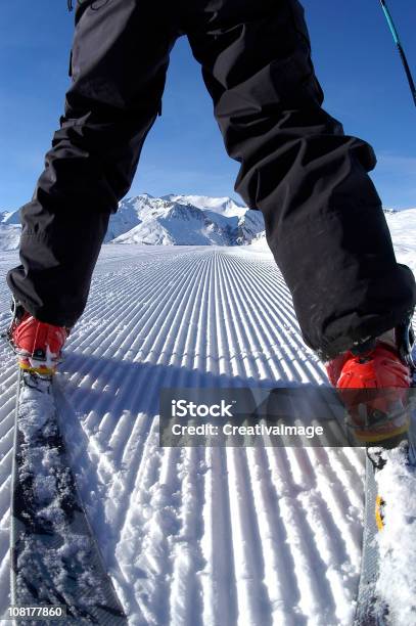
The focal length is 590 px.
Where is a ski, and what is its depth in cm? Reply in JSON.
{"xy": [53, 519], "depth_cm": 78.3}
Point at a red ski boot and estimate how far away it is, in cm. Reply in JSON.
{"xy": [36, 342], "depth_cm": 109.5}
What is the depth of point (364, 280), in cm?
80.9
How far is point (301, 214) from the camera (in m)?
0.863
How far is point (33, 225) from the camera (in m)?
1.054
